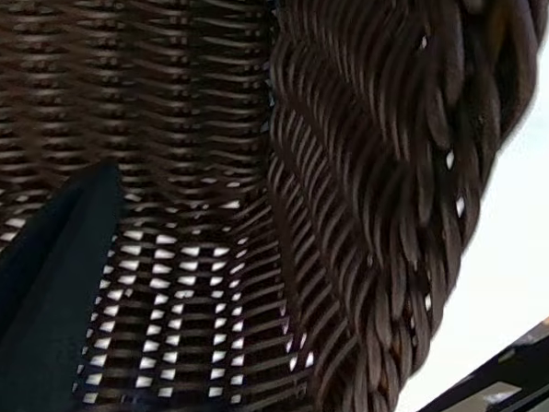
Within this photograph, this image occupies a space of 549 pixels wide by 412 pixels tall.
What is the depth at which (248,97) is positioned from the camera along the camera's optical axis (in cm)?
18.5

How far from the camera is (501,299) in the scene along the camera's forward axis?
0.287 m

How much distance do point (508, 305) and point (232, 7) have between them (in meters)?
0.203

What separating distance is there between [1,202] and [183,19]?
0.084 m

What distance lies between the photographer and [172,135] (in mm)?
190

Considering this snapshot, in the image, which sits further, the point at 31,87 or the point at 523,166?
the point at 523,166

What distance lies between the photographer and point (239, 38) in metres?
0.175

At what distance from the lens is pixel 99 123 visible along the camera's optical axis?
18.5cm

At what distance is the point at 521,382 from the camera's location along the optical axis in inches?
11.88

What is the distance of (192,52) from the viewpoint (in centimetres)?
17.6

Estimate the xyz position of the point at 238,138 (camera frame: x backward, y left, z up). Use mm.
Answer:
(-192, 12, 22)

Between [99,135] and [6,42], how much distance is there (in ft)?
0.120

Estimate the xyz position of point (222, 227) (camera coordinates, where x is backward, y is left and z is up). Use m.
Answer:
(-0.199, 0.017, -0.007)

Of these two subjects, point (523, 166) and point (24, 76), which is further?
point (523, 166)

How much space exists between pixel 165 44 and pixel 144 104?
0.020 meters

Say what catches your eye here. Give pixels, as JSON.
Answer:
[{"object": "woven end wall", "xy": [402, 95]}]

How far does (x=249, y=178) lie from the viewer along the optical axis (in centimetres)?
19.8
